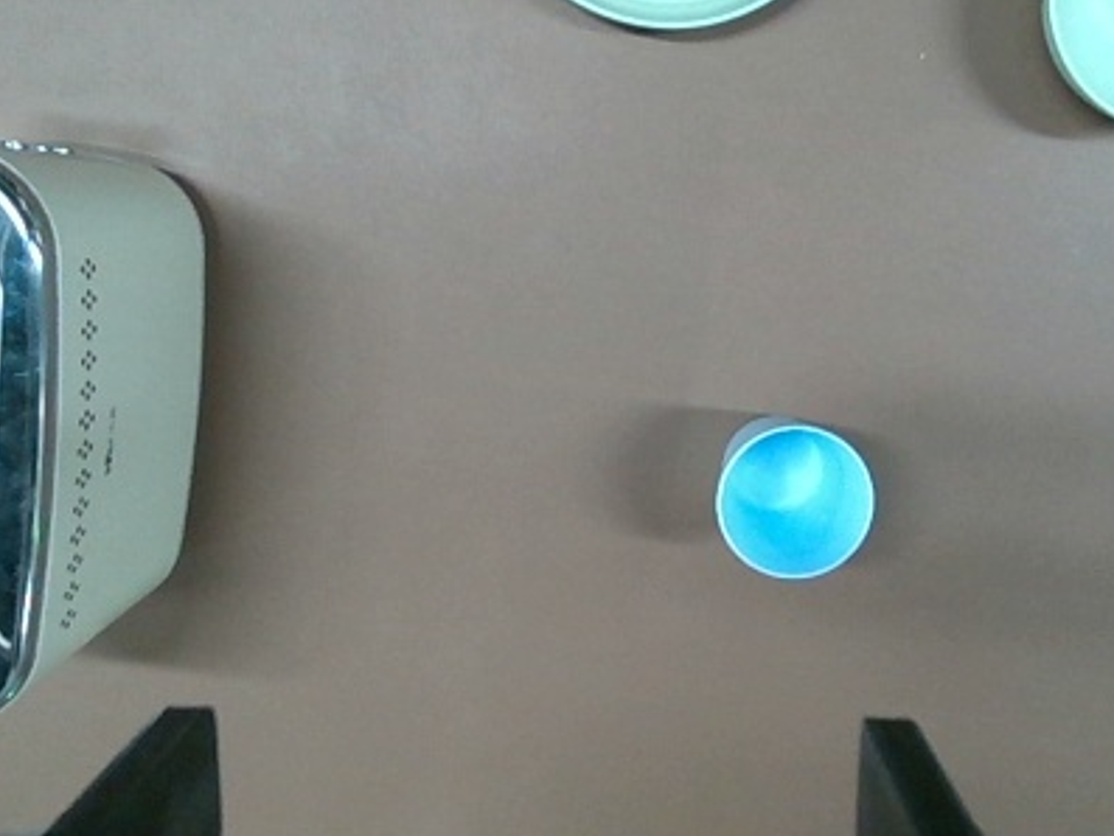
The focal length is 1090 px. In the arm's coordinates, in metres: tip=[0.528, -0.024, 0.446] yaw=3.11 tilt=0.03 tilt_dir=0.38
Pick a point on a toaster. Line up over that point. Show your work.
Toaster: at (12, 284)
Where the gripper would land: (613, 396)
Error right in the picture ≈ -0.236 m
Error up in the picture ≈ 0.072 m
Picture right, in the arm's axes = (cos(yaw), sin(yaw)) = (cos(3.11), sin(3.11)) = (-1.000, 0.032)
Picture up, in the arm's axes = (-sin(yaw), cos(yaw)) = (-0.032, -1.000)
Move = error right × picture right + error up × picture up = -0.236 × (-1.000, 0.032) + 0.072 × (-0.032, -1.000) = (0.234, -0.080) m
New position = tip + move = (0.528, -0.024) + (0.234, -0.080) = (0.762, -0.104) m
Distance to move = √(0.234² + (-0.080)²) = 0.247 m
Lined up before the move (within 0.02 m)? 0.247 ≥ 0.02, so no
